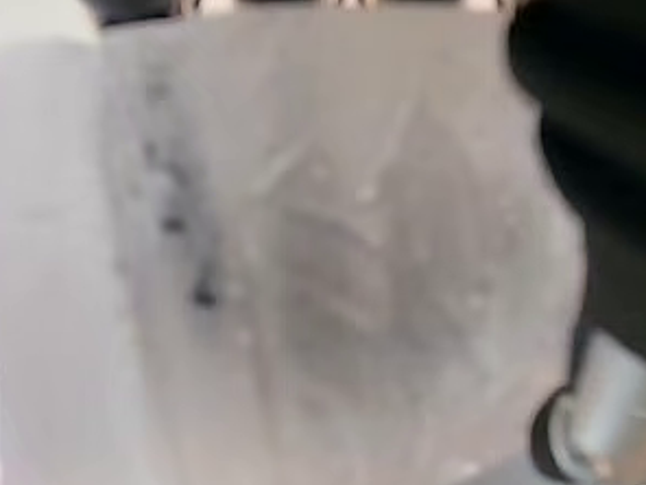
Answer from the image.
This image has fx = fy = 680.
the surface at 583,352 or the surface at 612,267 in front - the surface at 612,267
camera range gap the surface at 625,385 over the surface at 585,195 - 0.9 in
farther of the surface at 551,5 and the surface at 265,66 - the surface at 265,66
